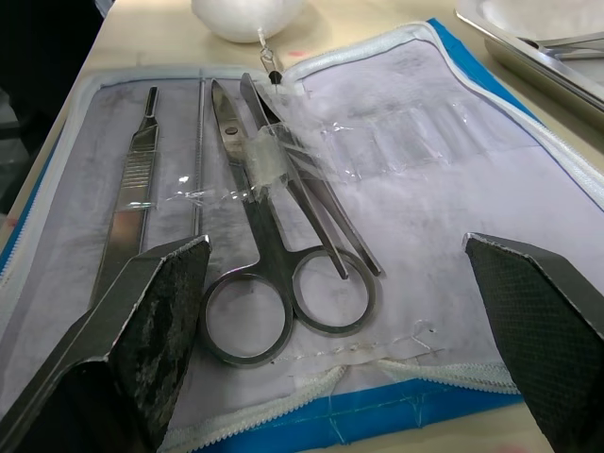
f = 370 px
Q1. depth of the surface at (475, 247)
Give it in centimeters.
A1. 9.4

Q2. Is the surface at (260, 311) in excess of 19 centimeters from the lens? Reply YES or NO.
A2. NO.

Q3. how far away is the surface at (197, 419) from the camera in this shot
Give it in centimeters.
A3. 7.7

Q4. How far does the camera sit from the surface at (285, 438) (centimeters)?
A4. 7.6

Q5. Give the depth of the surface at (115, 230) relative to the camera. Give it in centimeters.
A5. 10.9

